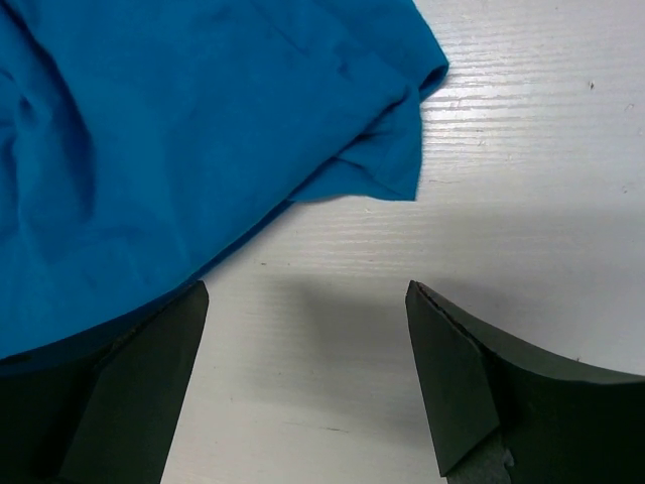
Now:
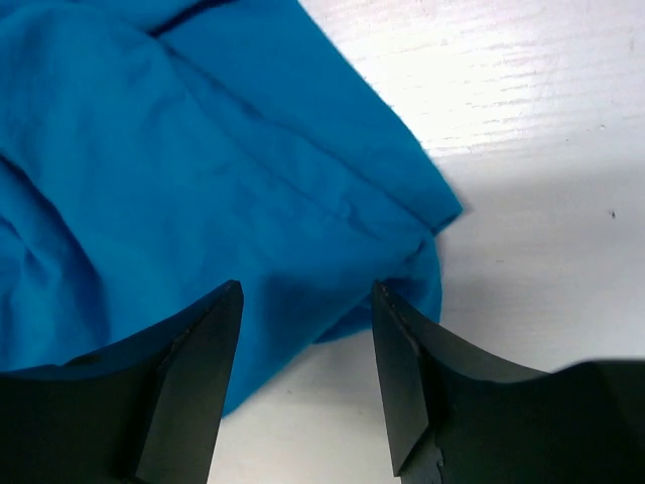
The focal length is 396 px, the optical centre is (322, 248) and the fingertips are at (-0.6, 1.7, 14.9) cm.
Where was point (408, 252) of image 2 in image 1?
[393, 98]
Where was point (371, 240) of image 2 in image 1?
[357, 90]
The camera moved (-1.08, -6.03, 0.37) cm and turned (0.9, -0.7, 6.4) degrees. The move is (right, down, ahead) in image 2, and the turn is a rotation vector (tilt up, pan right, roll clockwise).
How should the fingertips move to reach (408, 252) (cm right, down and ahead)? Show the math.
In image 1: (393, 98)
Lens distortion: small
With the camera's turn undone = (393, 98) rotated by (-0.9, 0.7, -6.4) degrees = (381, 98)
Parallax in y = 98 − 252 = -154 px
Pixels from centre = 98 − 248 = -150 px
Depth = (focal length × move down − pixels from centre × move ahead) / parallax = (396 × (-6.03) − (-150) × 0.37) / (-154) = (-2387.88 − (-55.5)) / (-154) = -2332.38 / (-154) = 15.1 cm
Right of the camera = (x − centre x) × depth / focal length = (408 − 322) × 15.1 / 396 = 3.3 cm
Down from the camera = (y − centre y) × depth / focal length = (252 − 248) × 15.1 / 396 = 0.2 cm
Offset = (right, down, depth) − fingertips = (3.3, 0.2, 15.1) − (-0.6, 1.7, 14.9) = (3.9, -1.5, 0.2) cm
Is that point where the fingertips would close? maybe
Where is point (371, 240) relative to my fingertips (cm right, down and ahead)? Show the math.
In image 1: (357, 90)
Lens distortion: small
With the camera's turn undone = (357, 90) rotated by (-0.9, 0.7, -6.4) degrees = (344, 94)
Parallax in y = 94 − 240 = -146 px
Pixels from centre = 94 − 248 = -154 px
Depth = (focal length × move down − pixels from centre × move ahead) / parallax = (396 × (-6.03) − (-154) × 0.37) / (-146) = (-2387.88 − (-56.98)) / (-146) = -2330.9 / (-146) = 16.0 cm
Right of the camera = (x − centre x) × depth / focal length = (371 − 322) × 16.0 / 396 = 2.0 cm
Down from the camera = (y − centre y) × depth / focal length = (240 − 248) × 16.0 / 396 = -0.3 cm
Offset = (right, down, depth) − fingertips = (2.0, -0.3, 16.0) − (-0.6, 1.7, 14.9) = (2.6, -2.0, 1.1) cm
Is that point where the fingertips would close? no
